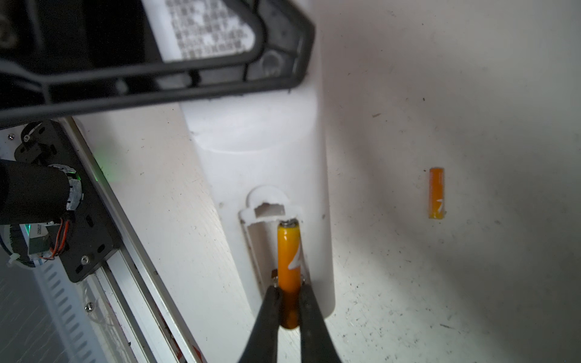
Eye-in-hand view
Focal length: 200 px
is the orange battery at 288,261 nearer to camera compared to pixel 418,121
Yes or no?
Yes.
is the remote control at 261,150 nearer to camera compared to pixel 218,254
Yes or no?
Yes.
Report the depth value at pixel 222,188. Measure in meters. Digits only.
0.075
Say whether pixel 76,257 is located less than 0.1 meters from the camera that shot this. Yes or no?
No.
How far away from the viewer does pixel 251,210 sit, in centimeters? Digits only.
8.0
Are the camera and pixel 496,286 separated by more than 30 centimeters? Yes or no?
No.
